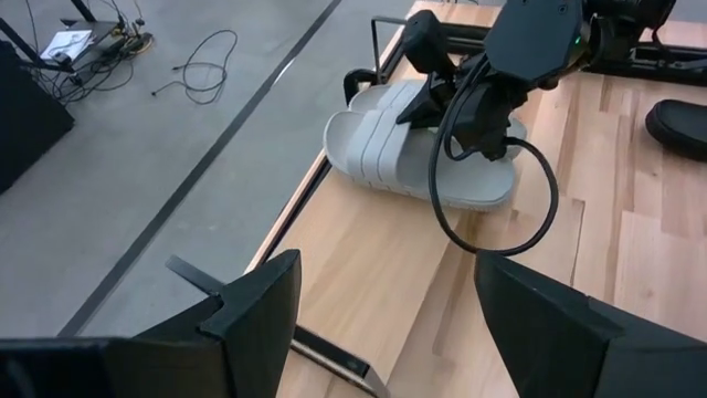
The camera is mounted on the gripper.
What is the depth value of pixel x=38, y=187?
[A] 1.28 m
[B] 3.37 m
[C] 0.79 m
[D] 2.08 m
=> [D] 2.08 m
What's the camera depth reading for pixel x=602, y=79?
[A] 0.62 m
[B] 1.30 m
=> [A] 0.62 m
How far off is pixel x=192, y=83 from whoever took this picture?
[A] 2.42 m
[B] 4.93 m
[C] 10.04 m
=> [A] 2.42 m
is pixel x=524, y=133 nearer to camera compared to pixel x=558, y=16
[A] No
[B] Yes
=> [A] No
